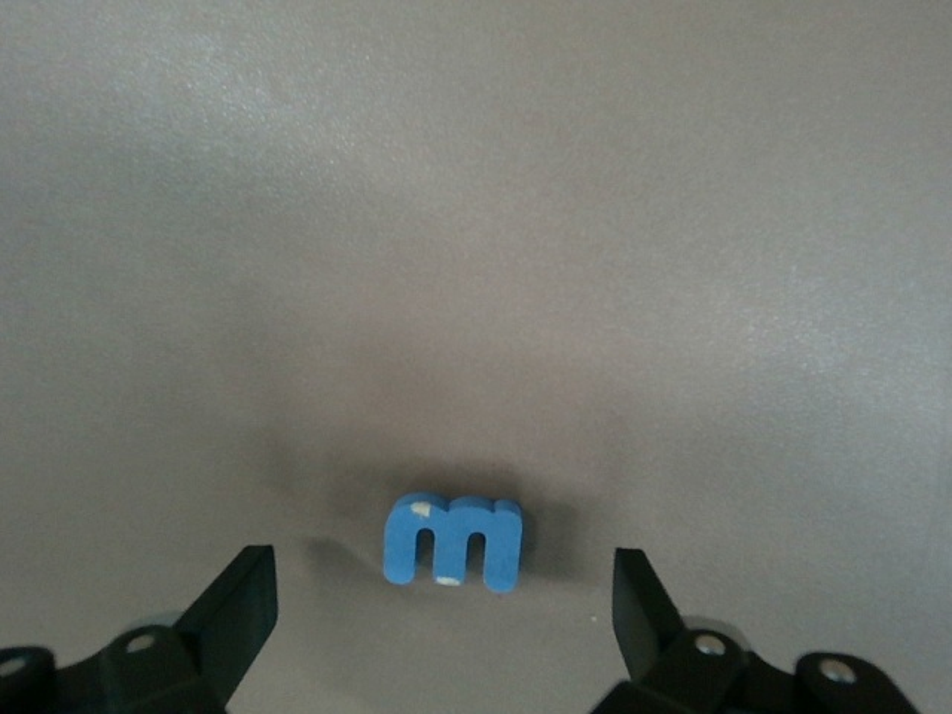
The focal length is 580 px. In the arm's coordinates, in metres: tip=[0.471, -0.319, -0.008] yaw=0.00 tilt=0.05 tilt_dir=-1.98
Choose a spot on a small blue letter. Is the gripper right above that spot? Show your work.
Small blue letter: pixel (457, 519)
Where the gripper would land: (444, 581)
Offset right in the image ~ 0.005 m
Offset up in the image ~ 0.023 m
Image right, in the arm's axes = (cos(yaw), sin(yaw)) = (cos(0.00), sin(0.00)) = (1.000, 0.000)
Image up, in the arm's axes = (-sin(yaw), cos(yaw)) = (0.000, 1.000)
Move = offset right * image right + offset up * image up = 0.005 * (1.000, 0.000) + 0.023 * (0.000, 1.000) = (0.005, 0.023) m
Goal = tip + move = (0.471, -0.319) + (0.005, 0.023) = (0.476, -0.296) m
Length of the move = sqrt(0.005**2 + 0.023**2) = 0.024 m
Lined up (within 0.02 m)? 0.024 >= 0.02, so no
